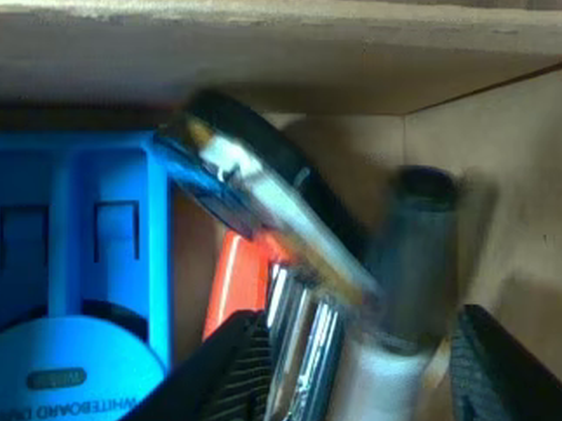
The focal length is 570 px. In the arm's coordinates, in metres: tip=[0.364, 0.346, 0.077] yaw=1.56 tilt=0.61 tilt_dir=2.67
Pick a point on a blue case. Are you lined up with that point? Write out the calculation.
Blue case: pixel (49, 301)
Where the gripper would land if lowered straight down: (286, 289)
Error right in the image ≈ -0.059 m
Error up in the image ≈ 0.000 m
Image right, in the arm's axes = (cos(yaw), sin(yaw)) = (cos(1.56), sin(1.56)) = (0.011, 1.000)
Image up, in the arm's axes = (-sin(yaw), cos(yaw)) = (-1.000, 0.011)
Move = error right × image right + error up × image up = -0.059 × (0.011, 1.000) + 0.000 × (-1.000, 0.011) = (-0.001, -0.059) m
New position = tip + move = (0.364, 0.346) + (-0.001, -0.059) = (0.363, 0.287) m
Distance to move = √((-0.001)² + (-0.059)²) = 0.059 m
Lined up (within 0.02 m)? 0.059 ≥ 0.02, so no
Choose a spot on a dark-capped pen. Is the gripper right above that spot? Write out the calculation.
Dark-capped pen: pixel (404, 258)
Where the gripper would land if lowered straight down: (286, 289)
Error right in the image ≈ 0.021 m
Error up in the image ≈ 0.012 m
Image right, in the arm's axes = (cos(yaw), sin(yaw)) = (cos(1.56), sin(1.56)) = (0.011, 1.000)
Image up, in the arm's axes = (-sin(yaw), cos(yaw)) = (-1.000, 0.011)
Move = error right × image right + error up × image up = 0.021 × (0.011, 1.000) + 0.012 × (-1.000, 0.011) = (-0.012, 0.021) m
New position = tip + move = (0.364, 0.346) + (-0.012, 0.021) = (0.352, 0.367) m
Distance to move = √((-0.012)² + 0.021²) = 0.024 m
Lined up (within 0.02 m)? 0.024 ≥ 0.02, so no
